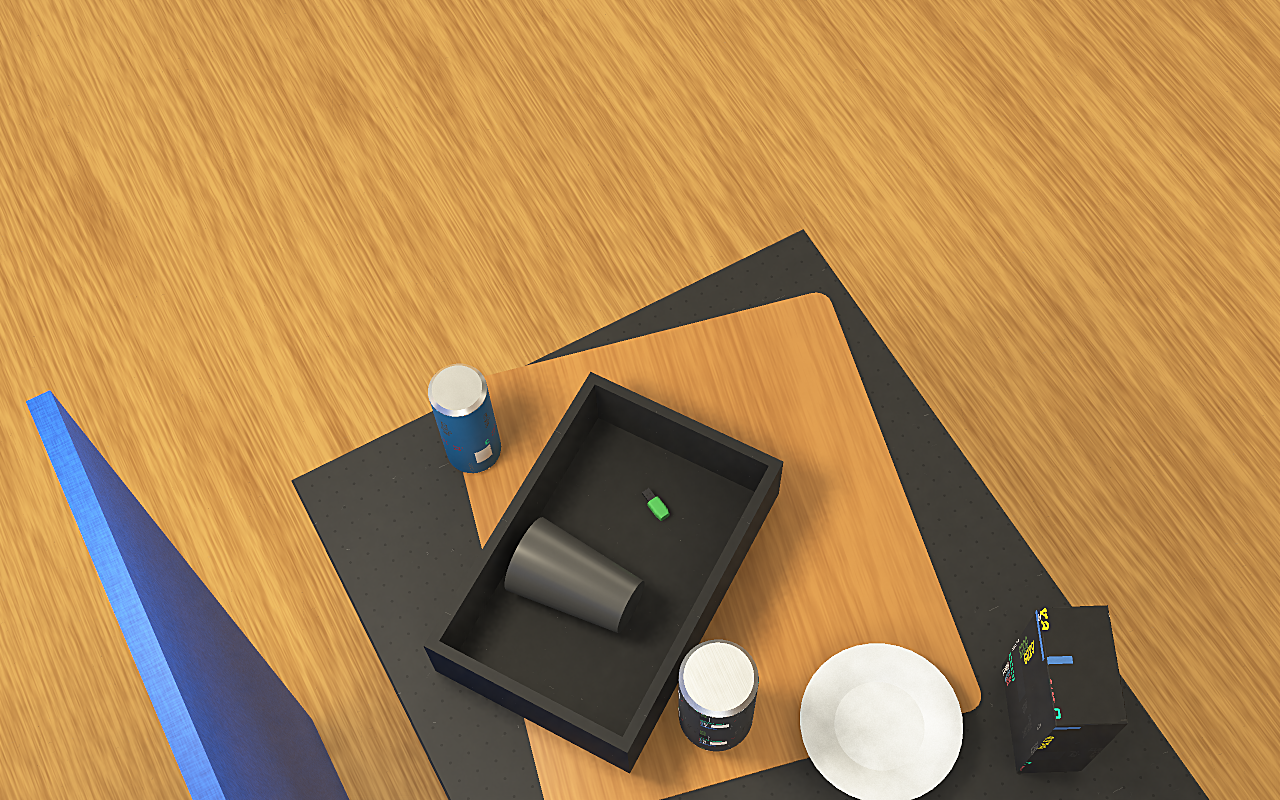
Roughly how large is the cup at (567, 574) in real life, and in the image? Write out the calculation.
Actual size ≈ 11.8 cm
Endpoints: (516, 549), (634, 608)
Apparent size = √((634 - 516)² + (608 - 549)²) = 132 px
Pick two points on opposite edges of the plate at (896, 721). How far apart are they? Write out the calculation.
Actual size ≈ 14.2 cm
Endpoints: (800, 721), (962, 721)
Apparent size = 962 - 800 = 162 px
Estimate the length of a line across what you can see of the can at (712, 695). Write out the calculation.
Actual size ≈ 6.3 cm
Endpoints: (679, 695), (756, 695)
Apparent size = 756 - 679 = 77 px
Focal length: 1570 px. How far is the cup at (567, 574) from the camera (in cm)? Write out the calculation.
Depth = focal length × actual size / apparent size = 1570 × 11.8 / 132 = 140.3 cm
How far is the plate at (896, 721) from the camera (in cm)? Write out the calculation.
Depth = focal length × actual size / apparent size = 1570 × 14.2 / 162 = 137.6 cm
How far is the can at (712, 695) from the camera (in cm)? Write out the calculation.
Depth = focal length × actual size / apparent size = 1570 × 6.3 / 77 = 128.5 cm
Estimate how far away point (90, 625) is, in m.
2.168
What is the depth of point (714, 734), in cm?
133.0
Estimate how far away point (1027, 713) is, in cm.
132.5
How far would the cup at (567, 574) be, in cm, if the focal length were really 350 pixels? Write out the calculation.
Depth = focal length × actual size / apparent size = 350 × 11.8 / 132 = 31.3 cm
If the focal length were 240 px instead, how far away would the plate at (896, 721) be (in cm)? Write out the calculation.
Depth = focal length × actual size / apparent size = 240 × 14.2 / 162 = 21.0 cm
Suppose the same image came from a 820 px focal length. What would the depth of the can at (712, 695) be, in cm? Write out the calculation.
Depth = focal length × actual size / apparent size = 820 × 6.3 / 77 = 67.1 cm
